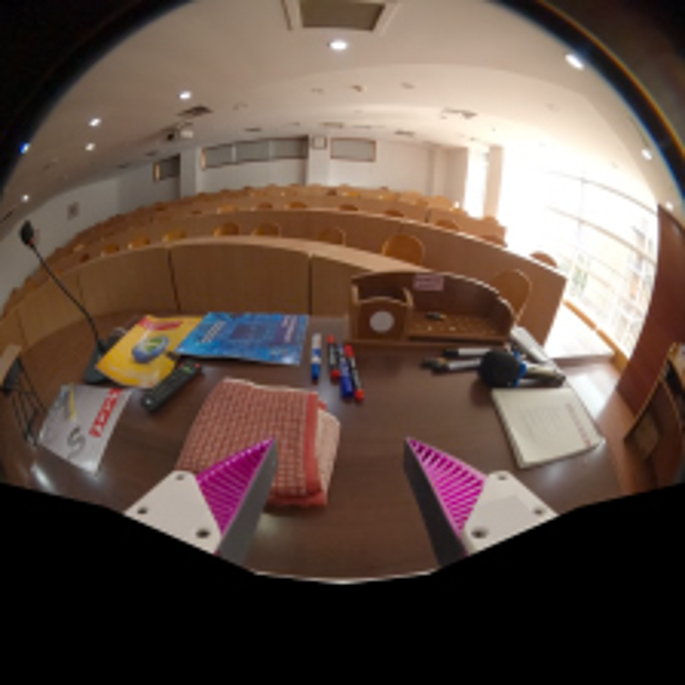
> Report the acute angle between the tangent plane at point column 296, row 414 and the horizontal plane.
5°
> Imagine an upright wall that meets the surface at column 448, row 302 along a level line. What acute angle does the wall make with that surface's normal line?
84°
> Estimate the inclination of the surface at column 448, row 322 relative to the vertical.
81°
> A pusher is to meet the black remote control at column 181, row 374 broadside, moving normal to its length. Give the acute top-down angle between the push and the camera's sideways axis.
20°
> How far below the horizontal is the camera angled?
34°
